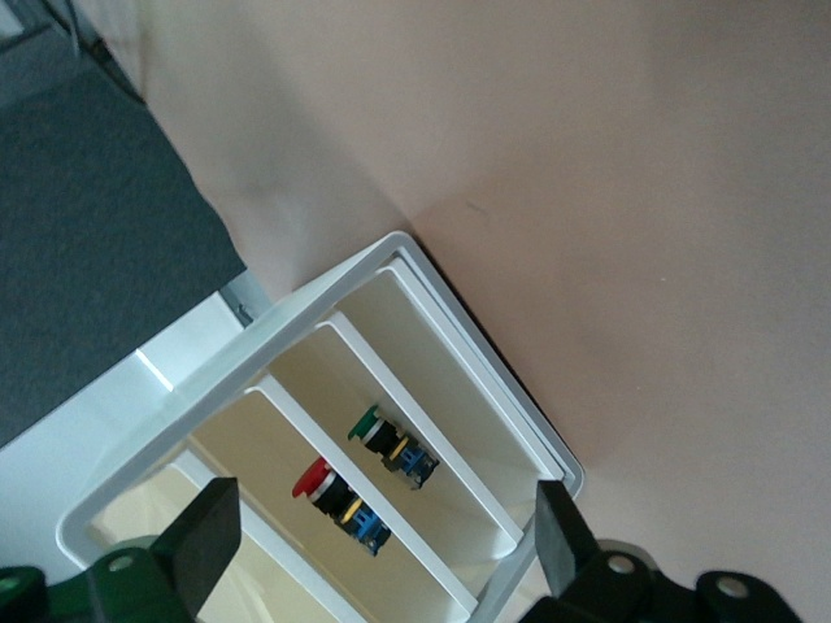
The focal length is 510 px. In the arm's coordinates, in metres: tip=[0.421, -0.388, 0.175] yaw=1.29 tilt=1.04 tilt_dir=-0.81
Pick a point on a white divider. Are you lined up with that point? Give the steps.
White divider: at (266, 386)
Spot straight below the gripper: (640, 213)
Offset right in the picture ≈ -0.143 m
Offset up in the picture ≈ -0.119 m
Picture right, in the arm's axes = (cos(yaw), sin(yaw)) = (cos(1.29), sin(1.29)) = (0.277, 0.961)
Picture up, in the arm's axes = (-sin(yaw), cos(yaw)) = (-0.961, 0.277)
Move = offset right · picture right + offset up · picture up = -0.143 · (0.277, 0.961) + (-0.119) · (-0.961, 0.277) = (0.075, -0.170) m
Target = tip + move = (0.421, -0.388) + (0.075, -0.170) = (0.496, -0.558) m
Distance to move = √(0.075² + (-0.170)²) = 0.186 m
Lined up (within 0.02 m)? 0.186 ≥ 0.02, so no
